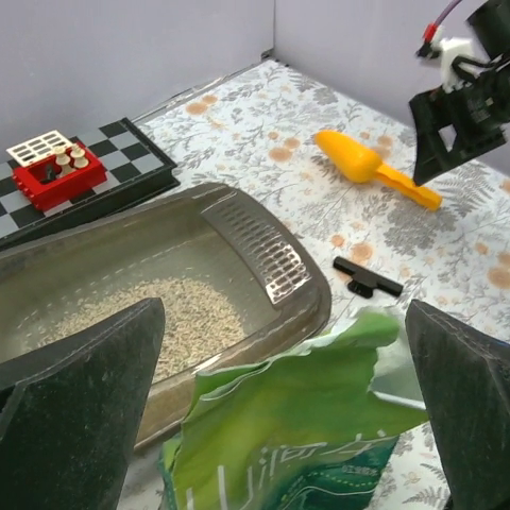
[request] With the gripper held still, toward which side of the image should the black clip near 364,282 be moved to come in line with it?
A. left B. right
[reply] A.
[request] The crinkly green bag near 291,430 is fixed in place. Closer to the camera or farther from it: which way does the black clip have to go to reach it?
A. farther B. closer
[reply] B.
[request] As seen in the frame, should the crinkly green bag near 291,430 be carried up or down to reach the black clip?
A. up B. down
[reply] A.
